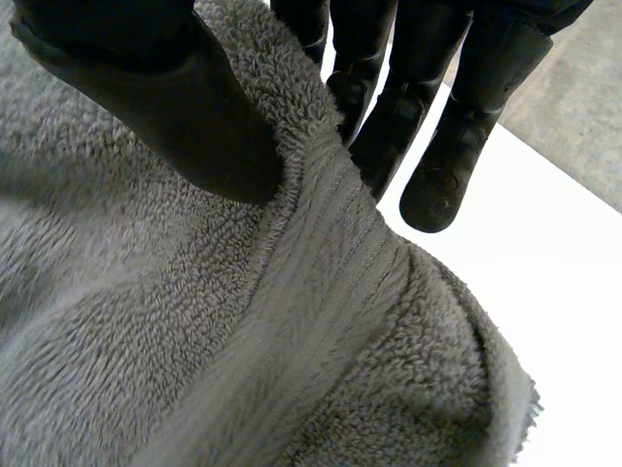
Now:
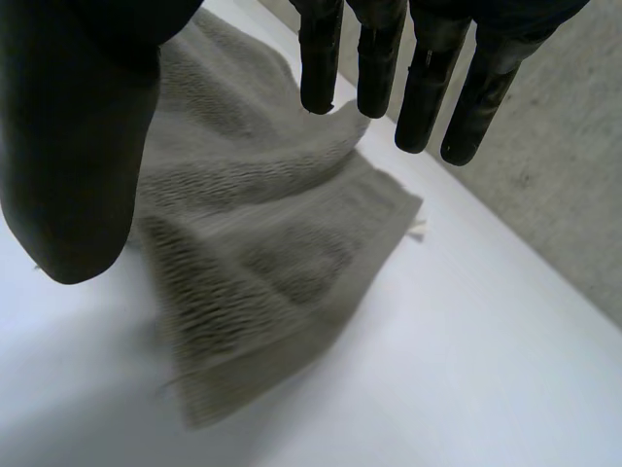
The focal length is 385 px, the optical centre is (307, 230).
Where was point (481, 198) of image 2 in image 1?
[598, 193]
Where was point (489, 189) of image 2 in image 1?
[608, 181]
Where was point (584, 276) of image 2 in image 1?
out of view
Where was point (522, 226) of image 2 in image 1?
out of view
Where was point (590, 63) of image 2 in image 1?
out of view
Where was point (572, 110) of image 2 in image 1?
out of view
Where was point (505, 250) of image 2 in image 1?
out of view
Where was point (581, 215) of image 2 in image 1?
out of view
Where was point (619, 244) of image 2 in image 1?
out of view
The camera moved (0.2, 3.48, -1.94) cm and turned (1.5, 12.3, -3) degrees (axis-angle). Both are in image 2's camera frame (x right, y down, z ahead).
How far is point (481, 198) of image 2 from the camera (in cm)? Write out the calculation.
Match in image 1: (598, 193)
Lens distortion: small
With the camera's turn undone = (598, 193) rotated by (-1.5, -12.3, 3) degrees = (485, 218)
Disparity in y = 218 - 198 = 20 px
Pixels from centre = 218 - 230 = -12 px
Depth = (focal length · move down - pixels from centre · move ahead) / disparity = (385 · 3.48 - (-12) · (-1.94)) / 20 = (1339.8 - 23.28) / 20 = 1316.52 / 20 = 65.8 cm
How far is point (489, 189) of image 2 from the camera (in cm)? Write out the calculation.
Match in image 1: (608, 181)
Lens distortion: small
With the camera's turn undone = (608, 181) rotated by (-1.5, -12.3, 3) degrees = (494, 209)
Disparity in y = 209 - 189 = 20 px
Pixels from centre = 209 - 230 = -21 px
Depth = (focal length · move down - pixels from centre · move ahead) / disparity = (385 · 3.48 - (-21) · (-1.94)) / 20 = (1339.8 - 40.74) / 20 = 1299.06 / 20 = 65.0 cm
